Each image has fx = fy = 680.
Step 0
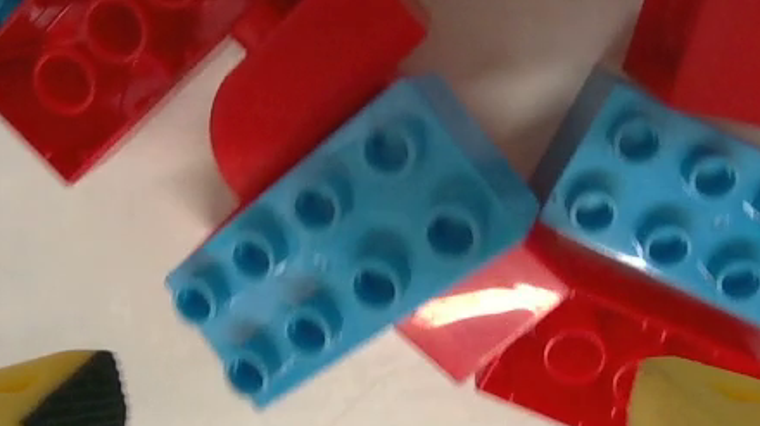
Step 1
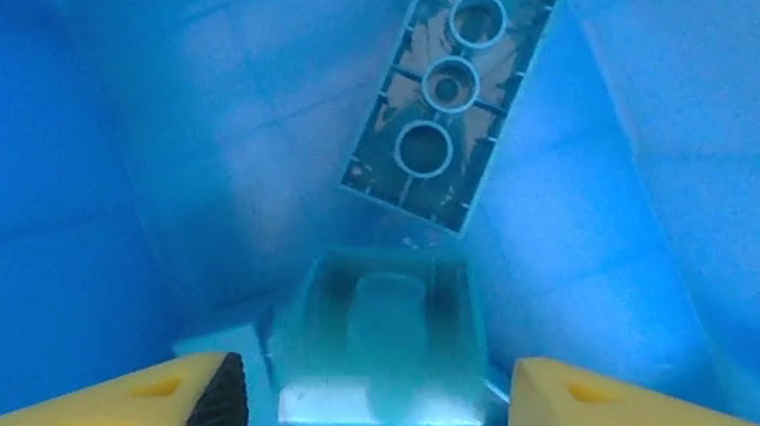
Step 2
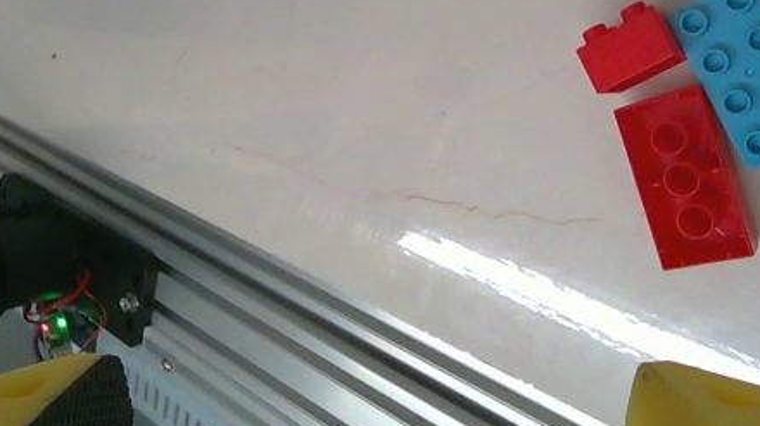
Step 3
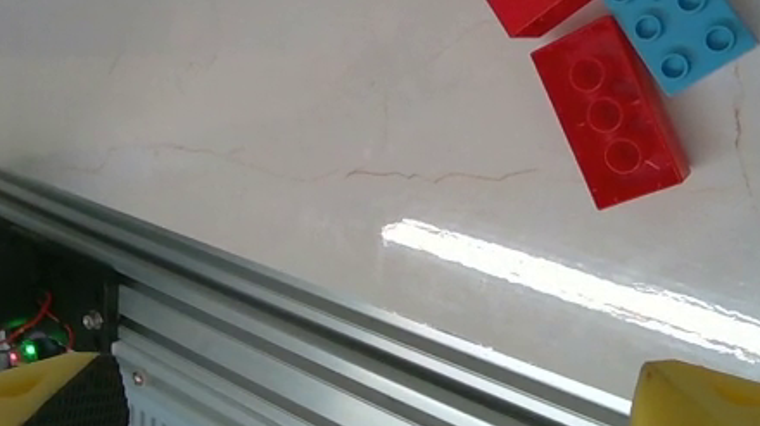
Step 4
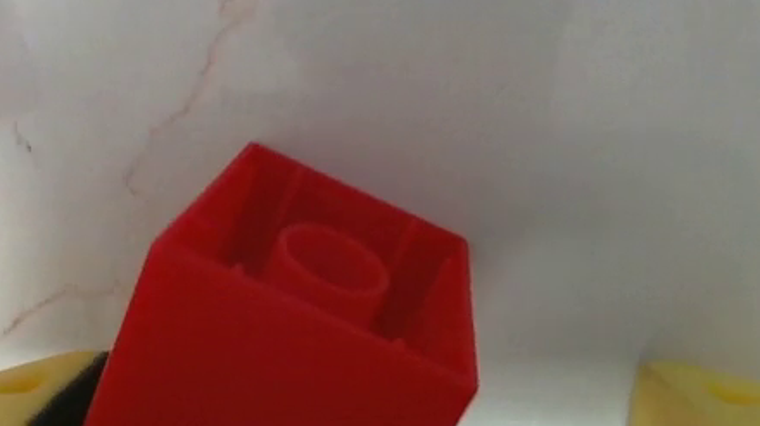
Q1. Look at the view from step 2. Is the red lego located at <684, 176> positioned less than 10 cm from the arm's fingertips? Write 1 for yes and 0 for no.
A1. 0

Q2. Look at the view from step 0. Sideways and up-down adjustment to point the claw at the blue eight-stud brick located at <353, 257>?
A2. Correction is 0.4 cm to the left and 0.4 cm up.

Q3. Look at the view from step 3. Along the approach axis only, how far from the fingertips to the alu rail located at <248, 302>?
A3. About 24.1 cm.

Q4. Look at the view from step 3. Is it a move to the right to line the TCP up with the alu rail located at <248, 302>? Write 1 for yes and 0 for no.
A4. 0

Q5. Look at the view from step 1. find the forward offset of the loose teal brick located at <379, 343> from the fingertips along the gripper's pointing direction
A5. 2.1 cm from the fingertips.

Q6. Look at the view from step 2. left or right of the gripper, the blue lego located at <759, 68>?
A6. Right, no doubt.

